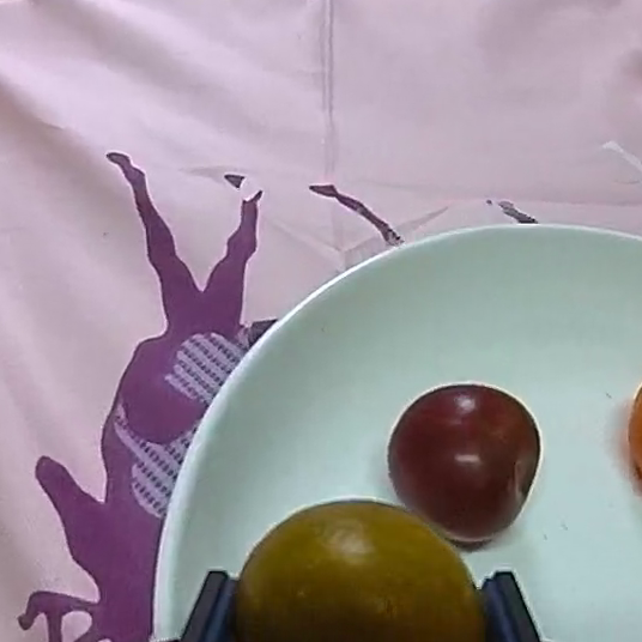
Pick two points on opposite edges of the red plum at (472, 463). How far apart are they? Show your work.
True size ≈ 3.8 cm
Endpoints: (395, 425), (528, 491)
Apparent size = √((528 - 395)² + (491 - 425)²) = 148 px
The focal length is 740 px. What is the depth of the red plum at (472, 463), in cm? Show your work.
Distance from the camera = focal length × true size / apparent size = 740 × 3.8 / 148 = 19.0 cm
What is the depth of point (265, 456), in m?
0.188
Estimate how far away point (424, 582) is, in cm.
10.8
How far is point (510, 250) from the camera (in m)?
0.237
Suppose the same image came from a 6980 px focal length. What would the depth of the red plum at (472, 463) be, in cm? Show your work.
Distance from the camera = focal length × true size / apparent size = 6980 × 3.8 / 148 = 179.2 cm
